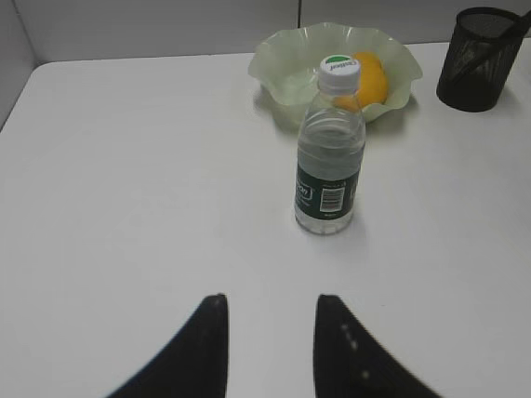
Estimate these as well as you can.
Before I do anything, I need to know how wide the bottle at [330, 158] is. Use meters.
around 0.055 m
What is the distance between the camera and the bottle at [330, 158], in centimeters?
around 38.1 cm
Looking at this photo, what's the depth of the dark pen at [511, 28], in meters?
around 0.530 m
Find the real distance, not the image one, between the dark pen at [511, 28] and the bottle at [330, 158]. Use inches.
around 12.5 in
